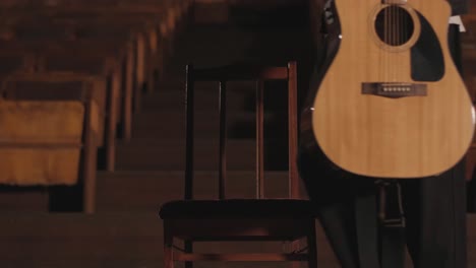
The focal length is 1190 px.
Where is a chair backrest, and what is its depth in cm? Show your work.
Position in the image: (259, 120)
Edge pixels: (224, 198), (244, 64)
Apparent span = √((244 − 224)² + (198 − 64)²) = 135 px
Physical span ≈ 39.6 cm
Depth = focal length × physical span ÷ apparent span = 1190 × 39.6 ÷ 135 = 349.1 cm
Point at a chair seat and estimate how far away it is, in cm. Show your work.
Position in the image: (238, 209)
Edge pixels: (161, 209), (313, 207)
Apparent span = √((313 − 161)² + (209 − 207)²) = 152 px
Physical span ≈ 38.5 cm
Depth = focal length × physical span ÷ apparent span = 1190 × 38.5 ÷ 152 = 301.4 cm
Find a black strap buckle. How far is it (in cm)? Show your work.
Position in the image: (391, 204)
Edge pixels: (387, 180), (394, 226)
Apparent span = √((394 − 387)² + (226 − 180)²) = 47 px
Physical span ≈ 10.6 cm
Depth = focal length × physical span ÷ apparent span = 1190 × 10.6 ÷ 47 = 268.4 cm
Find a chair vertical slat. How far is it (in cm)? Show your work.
Position in the image: (292, 130)
Edge pixels: (292, 62), (293, 197)
Apparent span = √((293 − 292)² + (197 − 62)²) = 135 px
Physical span ≈ 38.3 cm
Depth = focal length × physical span ÷ apparent span = 1190 × 38.3 ÷ 135 = 337.6 cm
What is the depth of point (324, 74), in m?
2.779
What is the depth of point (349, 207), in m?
2.961
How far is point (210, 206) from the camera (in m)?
3.028
